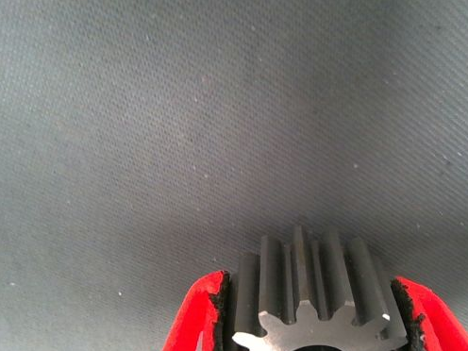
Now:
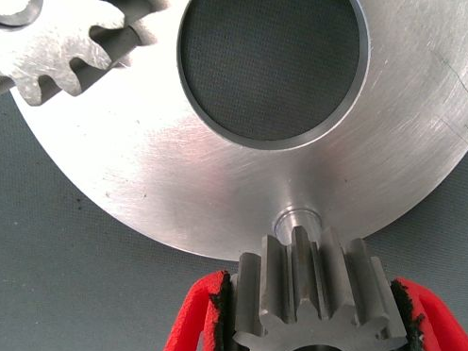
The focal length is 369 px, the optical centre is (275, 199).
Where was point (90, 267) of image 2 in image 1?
[374, 239]
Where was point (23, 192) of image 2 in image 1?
[386, 123]
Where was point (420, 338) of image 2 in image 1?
on the gripper
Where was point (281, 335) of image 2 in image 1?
moved
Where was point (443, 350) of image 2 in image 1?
on the gripper
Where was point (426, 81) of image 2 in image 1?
out of view
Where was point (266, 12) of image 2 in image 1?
out of view
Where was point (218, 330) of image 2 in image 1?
on the gripper
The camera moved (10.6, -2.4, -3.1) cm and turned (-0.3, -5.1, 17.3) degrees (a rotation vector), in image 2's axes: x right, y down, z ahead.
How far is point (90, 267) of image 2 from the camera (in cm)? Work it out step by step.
Match in image 1: (374, 239)
Lens distortion: small
Corrected for the turn = (374, 239) rotated by (0.3, 5.1, -17.3) degrees = (417, 201)
Parallax in x = 417 - 90 = 327 px
Pixels from centre = 417 - 275 = 142 px
Depth = (focal length * move right - pixels from centre * move ahead) / parallax = (369 * 10.6 - 142 * (-3.1)) / 327 = (3911.4 - (-440.2)) / 327 = 4351.6 / 327 = 13.3 cm
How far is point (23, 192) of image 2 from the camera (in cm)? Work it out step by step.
Match in image 1: (386, 123)
Lens distortion: small
Corrected for the turn = (386, 123) rotated by (0.3, 5.1, -17.3) degrees = (393, 83)
Parallax in x = 393 - 23 = 370 px
Pixels from centre = 393 - 275 = 118 px
Depth = (focal length * move right - pixels from centre * move ahead) / parallax = (369 * 10.6 - 118 * (-3.1)) / 370 = (3911.4 - (-365.8)) / 370 = 4277.2 / 370 = 11.6 cm
